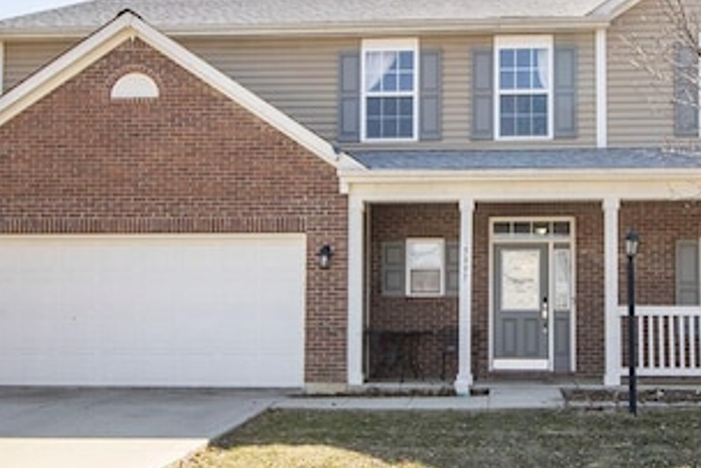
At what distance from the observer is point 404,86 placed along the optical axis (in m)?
13.9

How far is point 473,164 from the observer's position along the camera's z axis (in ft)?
40.7

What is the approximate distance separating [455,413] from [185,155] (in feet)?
17.6

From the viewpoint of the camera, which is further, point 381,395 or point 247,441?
point 381,395

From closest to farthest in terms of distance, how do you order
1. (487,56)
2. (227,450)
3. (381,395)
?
(227,450) → (381,395) → (487,56)

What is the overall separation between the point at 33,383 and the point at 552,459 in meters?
8.32

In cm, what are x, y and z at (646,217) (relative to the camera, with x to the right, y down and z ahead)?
(462, -26, 1266)

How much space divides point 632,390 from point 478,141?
18.0 ft

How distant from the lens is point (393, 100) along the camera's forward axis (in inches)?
548

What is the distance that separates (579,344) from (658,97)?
413 cm

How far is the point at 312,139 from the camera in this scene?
11.8 m

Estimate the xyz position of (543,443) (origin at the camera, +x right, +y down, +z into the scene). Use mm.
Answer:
(1818, 1979, 7651)

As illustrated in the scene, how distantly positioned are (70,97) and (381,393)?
238 inches

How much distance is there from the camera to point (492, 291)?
43.0 feet

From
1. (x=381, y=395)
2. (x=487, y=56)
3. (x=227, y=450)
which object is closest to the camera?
(x=227, y=450)

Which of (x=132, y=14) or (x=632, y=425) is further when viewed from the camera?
(x=132, y=14)

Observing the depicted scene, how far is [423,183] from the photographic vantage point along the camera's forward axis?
38.1 feet

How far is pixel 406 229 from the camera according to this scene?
13.3 metres

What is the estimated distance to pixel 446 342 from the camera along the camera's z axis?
12.8 metres

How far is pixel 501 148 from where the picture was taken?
43.6 ft

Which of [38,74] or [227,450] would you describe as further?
[38,74]

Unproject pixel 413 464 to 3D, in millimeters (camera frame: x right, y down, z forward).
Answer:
(537, 1937, 6914)

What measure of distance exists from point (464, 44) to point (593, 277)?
14.2 feet
